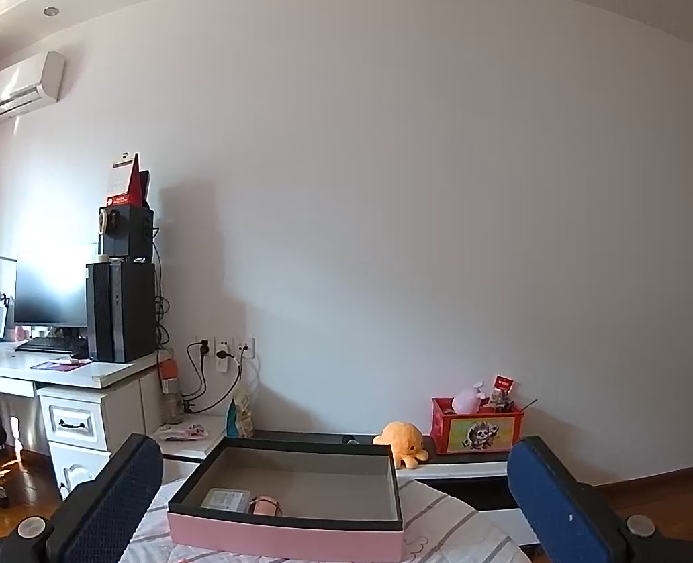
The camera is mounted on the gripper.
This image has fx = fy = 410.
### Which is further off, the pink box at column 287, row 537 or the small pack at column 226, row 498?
Looks like the small pack.

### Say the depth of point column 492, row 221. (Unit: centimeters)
Roughly 164.6 centimeters.

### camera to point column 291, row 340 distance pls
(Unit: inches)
It's about 64.8 inches away.

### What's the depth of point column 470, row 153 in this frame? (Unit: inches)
Its depth is about 65.3 inches.

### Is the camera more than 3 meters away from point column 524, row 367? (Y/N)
N.

